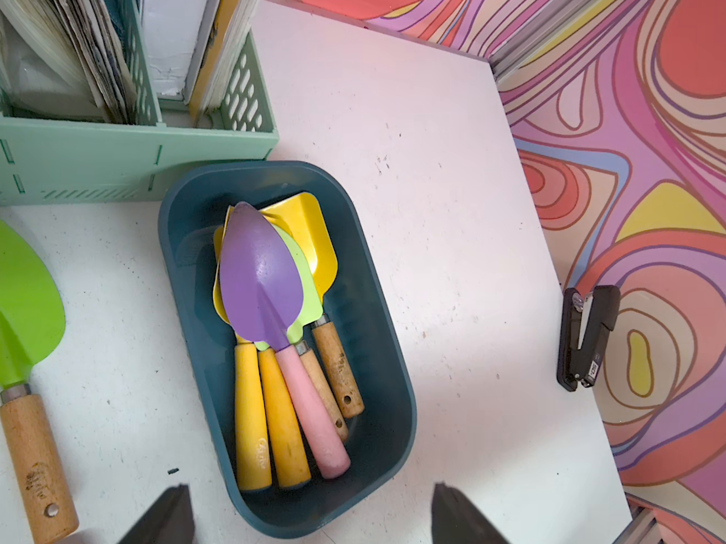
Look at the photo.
Q1. A curtain drawn across the picture starting from the right side would cover which first, the purple shovel at <261, 286> or the black stapler at <582, 340>?
1: the black stapler 2: the purple shovel
A1. 1

Q2. Suppose this picture is shown in an ordinary, unmirrored preview. Does the purple shovel at <261, 286> appear on the left or right side of the black stapler at <582, 340>?
1: left 2: right
A2. 1

Q3. For an observer way out past the purple shovel at <261, 286> and the black stapler at <582, 340>, facing the camera, which would be the background object, the black stapler at <582, 340> or the purple shovel at <261, 286>?
1: the purple shovel 2: the black stapler
A3. 1

